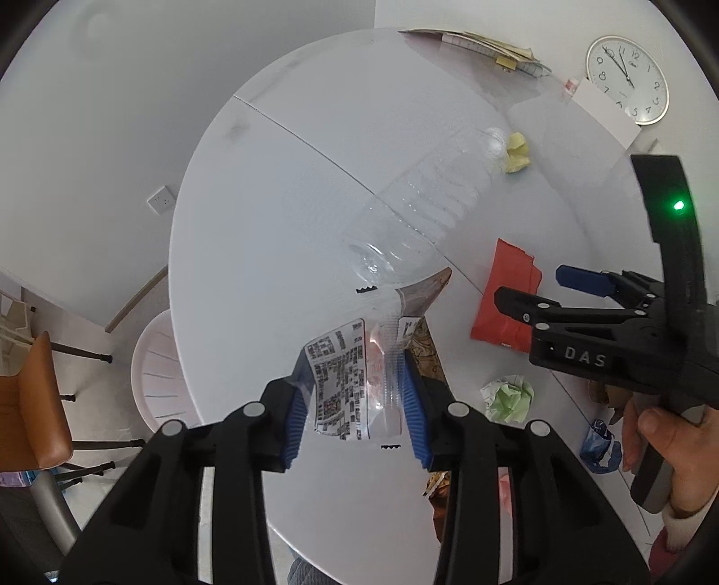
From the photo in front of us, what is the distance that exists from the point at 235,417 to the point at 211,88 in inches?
36.06

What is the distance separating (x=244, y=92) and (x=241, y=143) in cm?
14.5

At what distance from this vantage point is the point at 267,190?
23.4 centimetres

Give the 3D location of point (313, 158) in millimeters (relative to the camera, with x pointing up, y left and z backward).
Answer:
(133, 40, -250)

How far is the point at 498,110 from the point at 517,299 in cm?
34.1

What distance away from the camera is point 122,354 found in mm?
865

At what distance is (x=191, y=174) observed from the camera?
24.6 cm

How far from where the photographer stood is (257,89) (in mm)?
310

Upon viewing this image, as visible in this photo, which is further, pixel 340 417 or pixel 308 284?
pixel 308 284

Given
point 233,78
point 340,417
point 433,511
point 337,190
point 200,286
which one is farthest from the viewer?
point 233,78

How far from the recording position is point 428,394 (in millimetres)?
87

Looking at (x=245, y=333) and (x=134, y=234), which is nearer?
(x=245, y=333)

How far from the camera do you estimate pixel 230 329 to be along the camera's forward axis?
189 millimetres

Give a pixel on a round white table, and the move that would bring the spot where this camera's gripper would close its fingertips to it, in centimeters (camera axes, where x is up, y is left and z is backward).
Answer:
[269, 202], offset (11.5, 7.5, -9.9)

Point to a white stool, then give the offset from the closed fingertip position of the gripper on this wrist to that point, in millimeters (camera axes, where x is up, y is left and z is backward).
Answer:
[157,368], offset (-114, 386, -298)

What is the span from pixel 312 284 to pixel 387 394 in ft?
0.385

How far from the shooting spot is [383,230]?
22.0 centimetres

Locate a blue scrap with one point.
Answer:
[597,445]

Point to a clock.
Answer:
(627,78)

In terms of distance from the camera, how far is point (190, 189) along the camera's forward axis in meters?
0.238

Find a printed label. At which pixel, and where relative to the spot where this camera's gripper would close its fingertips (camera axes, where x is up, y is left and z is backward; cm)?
[341, 383], offset (-0.2, 0.5, 2.1)

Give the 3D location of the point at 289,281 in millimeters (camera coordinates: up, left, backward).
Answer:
(8, 48, -203)
